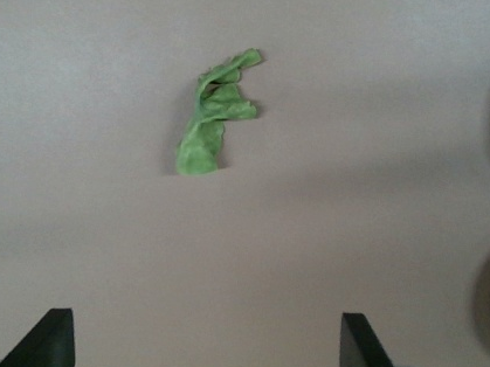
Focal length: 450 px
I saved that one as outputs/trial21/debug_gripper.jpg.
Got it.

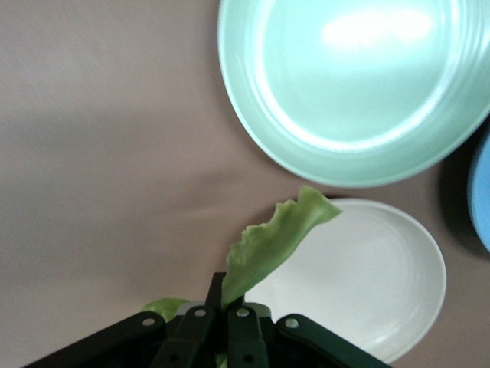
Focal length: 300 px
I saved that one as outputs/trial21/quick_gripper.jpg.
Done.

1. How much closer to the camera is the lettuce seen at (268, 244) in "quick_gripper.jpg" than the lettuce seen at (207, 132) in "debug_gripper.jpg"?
31.0 centimeters.
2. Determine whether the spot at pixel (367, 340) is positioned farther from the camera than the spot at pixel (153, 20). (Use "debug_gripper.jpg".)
No.
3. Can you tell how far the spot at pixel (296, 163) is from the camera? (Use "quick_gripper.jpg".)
21.8 centimeters.
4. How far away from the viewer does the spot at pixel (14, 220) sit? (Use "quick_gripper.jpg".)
26.1 centimeters.
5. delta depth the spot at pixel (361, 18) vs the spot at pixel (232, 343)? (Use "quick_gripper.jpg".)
10.9 centimeters.
